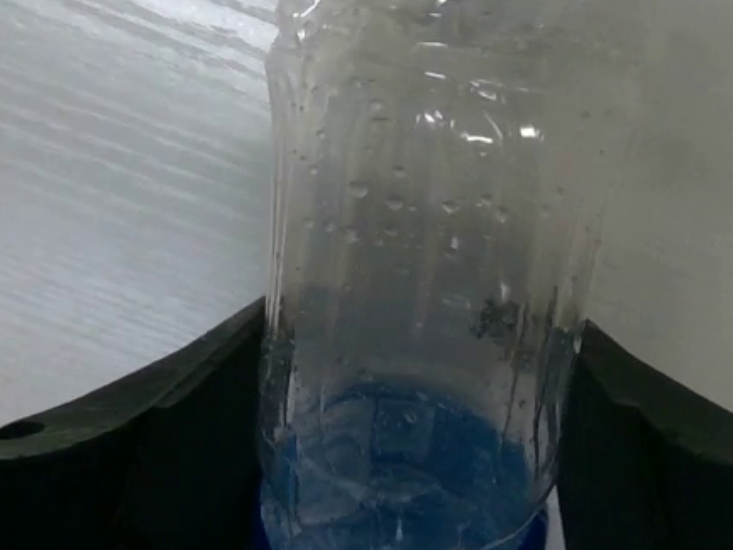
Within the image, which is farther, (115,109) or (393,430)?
(115,109)

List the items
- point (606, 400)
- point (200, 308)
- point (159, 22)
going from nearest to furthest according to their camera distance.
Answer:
point (606, 400) → point (159, 22) → point (200, 308)

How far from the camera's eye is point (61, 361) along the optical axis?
16.8cm

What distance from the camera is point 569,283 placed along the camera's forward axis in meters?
0.149

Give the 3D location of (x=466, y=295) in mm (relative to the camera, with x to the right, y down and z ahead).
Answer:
(21, 4, 137)

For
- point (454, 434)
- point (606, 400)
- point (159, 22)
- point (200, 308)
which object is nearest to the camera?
point (606, 400)

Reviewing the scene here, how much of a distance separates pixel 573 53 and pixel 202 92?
3.15 inches

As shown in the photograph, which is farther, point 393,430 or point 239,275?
point 239,275

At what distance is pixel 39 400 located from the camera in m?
0.172

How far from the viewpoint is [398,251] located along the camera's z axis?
136 millimetres

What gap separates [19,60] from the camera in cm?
14.6

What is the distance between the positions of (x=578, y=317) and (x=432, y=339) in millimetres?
41

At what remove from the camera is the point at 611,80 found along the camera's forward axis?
13.6 centimetres

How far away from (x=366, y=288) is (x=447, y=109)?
4.0 cm

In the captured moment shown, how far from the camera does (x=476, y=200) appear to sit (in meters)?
0.136

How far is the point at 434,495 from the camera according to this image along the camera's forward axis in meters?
0.116

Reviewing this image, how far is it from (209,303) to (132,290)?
0.058ft

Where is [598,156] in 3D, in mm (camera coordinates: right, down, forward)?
(51, -26, 141)

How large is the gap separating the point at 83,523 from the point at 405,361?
7.3 cm

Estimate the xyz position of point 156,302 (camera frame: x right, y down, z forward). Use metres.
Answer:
(-0.049, 0.006, 0.162)

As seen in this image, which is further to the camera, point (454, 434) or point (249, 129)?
point (249, 129)

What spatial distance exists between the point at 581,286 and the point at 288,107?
0.078m

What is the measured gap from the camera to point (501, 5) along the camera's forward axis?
0.428ft
